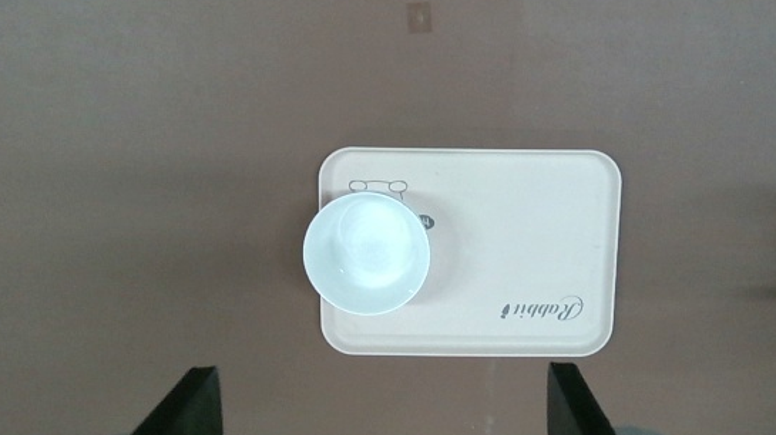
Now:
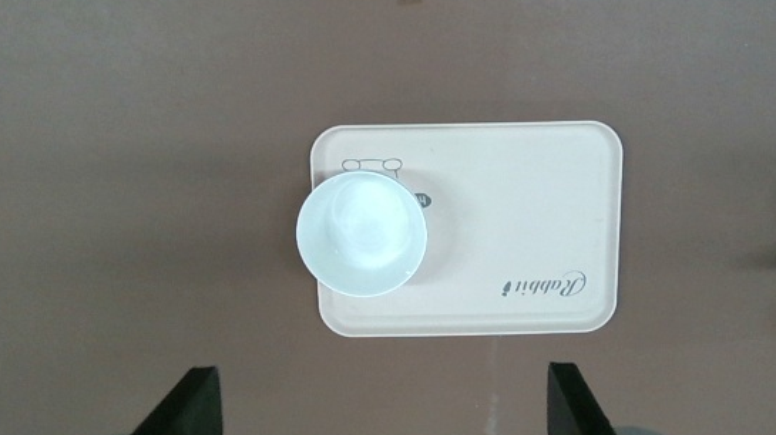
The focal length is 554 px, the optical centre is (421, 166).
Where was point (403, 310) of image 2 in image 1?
[403, 329]
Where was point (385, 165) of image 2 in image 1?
[390, 187]
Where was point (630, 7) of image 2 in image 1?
[631, 43]
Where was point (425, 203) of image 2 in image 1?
[428, 225]
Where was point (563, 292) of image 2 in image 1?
[560, 316]
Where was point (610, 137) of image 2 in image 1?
[609, 166]
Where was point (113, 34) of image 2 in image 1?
[133, 52]
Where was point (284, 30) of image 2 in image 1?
[298, 54]
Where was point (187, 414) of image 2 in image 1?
on the gripper
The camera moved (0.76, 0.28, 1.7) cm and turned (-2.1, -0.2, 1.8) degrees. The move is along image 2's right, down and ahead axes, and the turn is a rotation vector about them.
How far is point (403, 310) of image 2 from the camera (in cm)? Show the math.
Same point in image 1: (403, 329)
Lens distortion: small
Corrected for the turn = (403, 329) rotated by (2.1, 0.2, -1.8) degrees = (410, 308)
Disparity in x = 410 − 403 = 7 px, too small to triangulate
Depth by eye ≈ 57.5 cm
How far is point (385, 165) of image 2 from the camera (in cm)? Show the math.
Same point in image 1: (390, 187)
Lens distortion: small
Corrected for the turn = (390, 187) rotated by (2.1, 0.2, -1.8) degrees = (392, 168)
Disparity in x = 392 − 385 = 7 px, too small to triangulate
Depth by eye ≈ 55.1 cm
